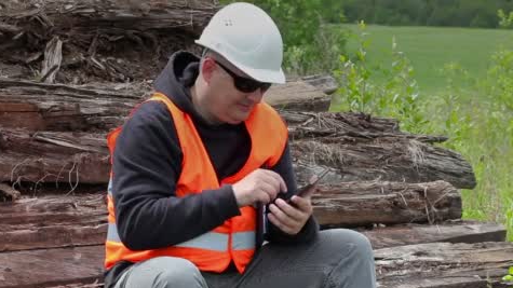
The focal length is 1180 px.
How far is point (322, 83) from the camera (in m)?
8.570
